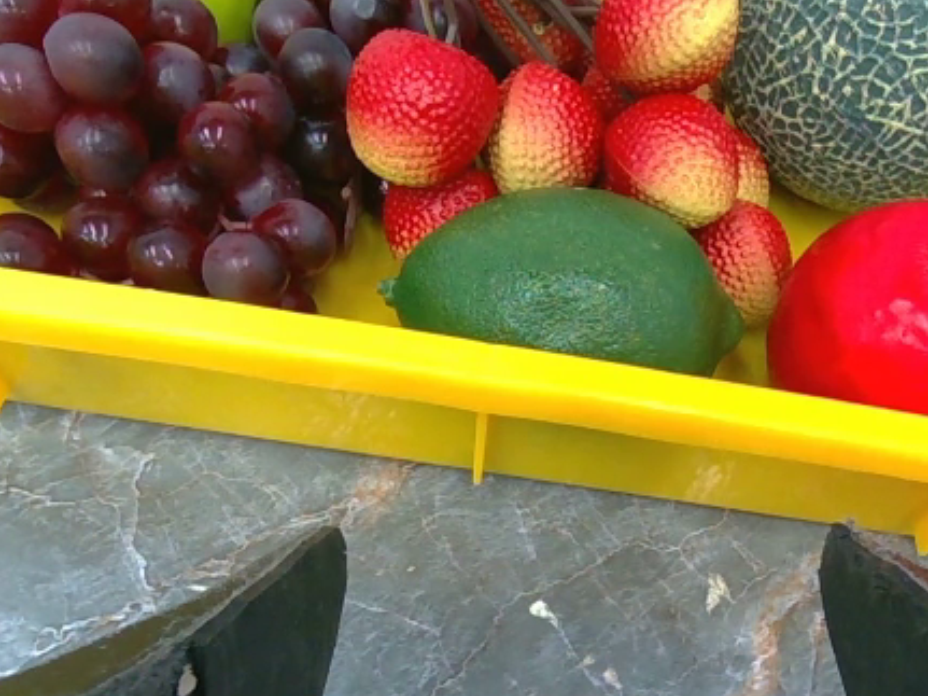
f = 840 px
Which direction, right or left, gets the green fruit @ [565, 270] over to the red fruit @ [420, 98]? Answer: left
Which way, left or right, should the melon be dragged across the image to reach the red fruit @ [420, 98]? Answer: left
Which way does the green fruit @ [565, 270] have to go in the picture to reach the melon? Up or down? Answer: up
Would a finger opening of 2.5 centimeters be too small for the red fruit @ [420, 98]? Write 1 for yes and 0 for no. Answer: 1
Moving the red fruit @ [420, 98] toward the green fruit @ [565, 270]: up or down, as seen in the picture? Answer: down
